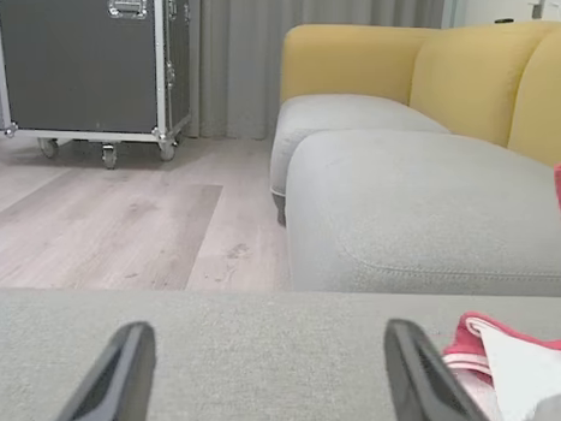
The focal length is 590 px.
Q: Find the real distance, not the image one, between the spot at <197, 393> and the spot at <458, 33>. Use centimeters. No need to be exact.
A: 233 cm
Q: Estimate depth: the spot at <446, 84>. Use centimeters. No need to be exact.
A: 230 cm
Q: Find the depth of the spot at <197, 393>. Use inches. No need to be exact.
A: 13 in
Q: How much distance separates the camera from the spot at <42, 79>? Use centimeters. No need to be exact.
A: 260 cm
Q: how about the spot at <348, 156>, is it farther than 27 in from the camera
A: yes
